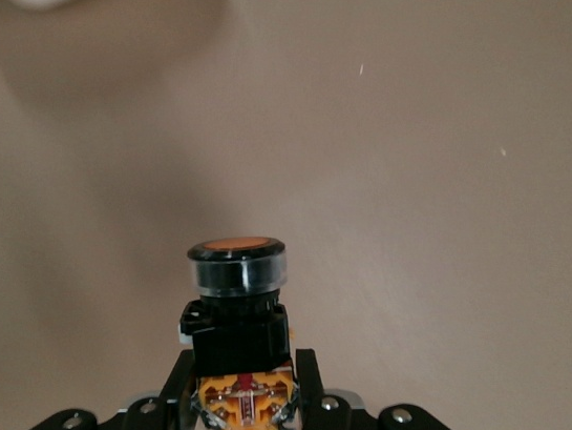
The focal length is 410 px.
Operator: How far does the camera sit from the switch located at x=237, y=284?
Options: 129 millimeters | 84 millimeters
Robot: 129 millimeters
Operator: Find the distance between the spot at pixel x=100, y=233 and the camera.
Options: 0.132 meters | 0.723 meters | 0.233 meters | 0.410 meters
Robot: 0.410 meters
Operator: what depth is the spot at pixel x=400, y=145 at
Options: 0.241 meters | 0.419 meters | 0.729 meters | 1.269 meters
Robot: 0.419 meters
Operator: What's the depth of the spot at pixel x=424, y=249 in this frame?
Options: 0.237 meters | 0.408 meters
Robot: 0.408 meters
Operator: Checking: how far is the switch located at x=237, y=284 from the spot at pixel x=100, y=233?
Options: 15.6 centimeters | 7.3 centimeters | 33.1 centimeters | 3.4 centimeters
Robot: 33.1 centimeters
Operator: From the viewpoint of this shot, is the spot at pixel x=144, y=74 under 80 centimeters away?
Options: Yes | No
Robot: Yes
